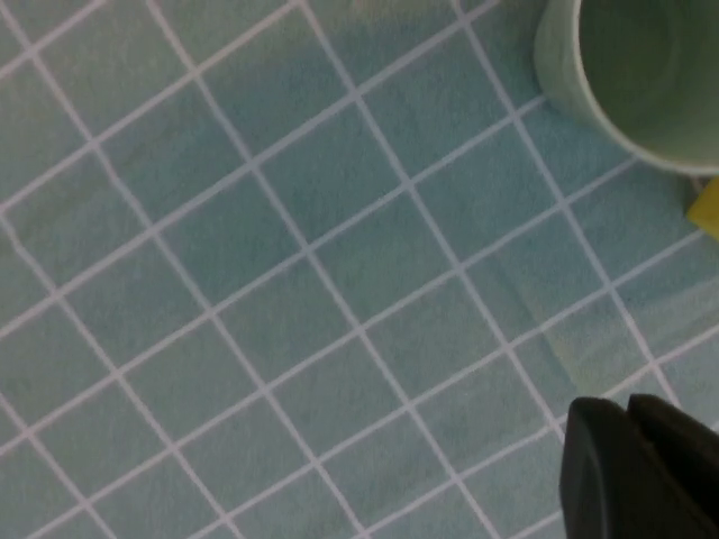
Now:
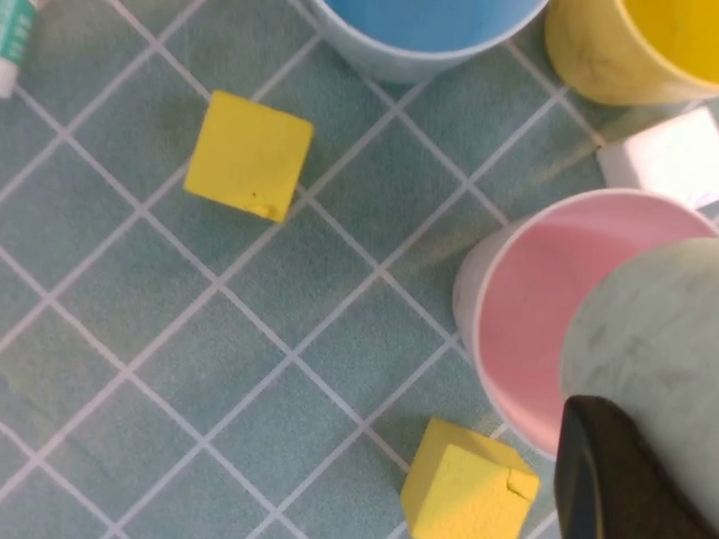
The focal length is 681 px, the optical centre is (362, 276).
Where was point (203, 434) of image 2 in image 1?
[513, 110]
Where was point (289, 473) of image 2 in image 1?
[585, 169]
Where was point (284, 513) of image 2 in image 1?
[569, 207]
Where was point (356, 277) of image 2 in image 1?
out of view
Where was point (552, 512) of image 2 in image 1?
out of view
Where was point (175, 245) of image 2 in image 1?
out of view
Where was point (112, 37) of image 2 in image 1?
out of view
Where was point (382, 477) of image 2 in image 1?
[674, 194]
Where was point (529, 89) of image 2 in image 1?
out of view
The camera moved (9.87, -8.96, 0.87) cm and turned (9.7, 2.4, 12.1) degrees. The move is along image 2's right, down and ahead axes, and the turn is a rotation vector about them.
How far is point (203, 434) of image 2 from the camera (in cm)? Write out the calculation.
Same point in image 1: (513, 110)
Lens distortion: small
Without the rotation = (513, 110) rotated by (-9.7, -2.4, -12.1) degrees = (455, 205)
Disparity in x = 455 - 203 = 252 px
Pixels from centre = 455 - 362 = 93 px
Depth = (focal length * move right - pixels from centre * move ahead) / disparity = (681 * 9.87 - 93 * 0.87) / 252 = (6721.47 - 80.91) / 252 = 6640.56 / 252 = 26.4 cm
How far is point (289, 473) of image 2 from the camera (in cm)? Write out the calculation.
Same point in image 1: (585, 169)
Lens distortion: small
Without the rotation = (585, 169) rotated by (-9.7, -2.4, -12.1) degrees = (536, 245)
Disparity in x = 536 - 289 = 247 px
Pixels from centre = 536 - 362 = 174 px
Depth = (focal length * move right - pixels from centre * move ahead) / disparity = (681 * 9.87 - 174 * 0.87) / 247 = (6721.47 - 151.38) / 247 = 6570.09 / 247 = 26.6 cm
